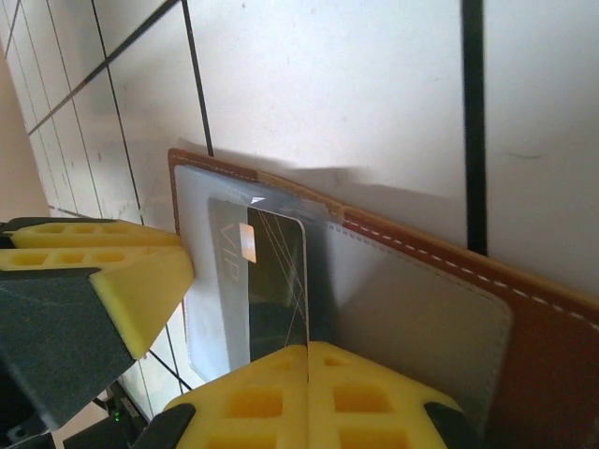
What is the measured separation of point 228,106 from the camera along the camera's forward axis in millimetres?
124

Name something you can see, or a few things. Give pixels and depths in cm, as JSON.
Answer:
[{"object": "dark credit card", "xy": [276, 281], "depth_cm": 10.2}]

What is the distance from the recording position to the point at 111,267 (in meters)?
0.119

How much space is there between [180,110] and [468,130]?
0.120m

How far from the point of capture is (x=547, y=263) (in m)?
0.063

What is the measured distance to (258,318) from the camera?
0.371 feet

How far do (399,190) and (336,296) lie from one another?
1.21 inches

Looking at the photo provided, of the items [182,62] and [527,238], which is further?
[182,62]

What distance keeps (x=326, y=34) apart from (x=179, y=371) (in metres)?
0.229

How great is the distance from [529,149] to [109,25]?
0.674ft

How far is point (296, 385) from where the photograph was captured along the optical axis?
0.069m

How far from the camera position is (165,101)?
0.523ft

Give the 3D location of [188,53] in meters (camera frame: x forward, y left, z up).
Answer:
(0.136, 0.041, 0.065)

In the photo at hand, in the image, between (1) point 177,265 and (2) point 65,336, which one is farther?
(1) point 177,265

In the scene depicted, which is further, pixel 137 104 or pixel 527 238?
pixel 137 104

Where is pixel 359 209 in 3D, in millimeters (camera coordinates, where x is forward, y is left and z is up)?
(91, -15, 5)

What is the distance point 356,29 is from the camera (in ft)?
0.263

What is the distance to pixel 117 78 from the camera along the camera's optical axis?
19.6 cm
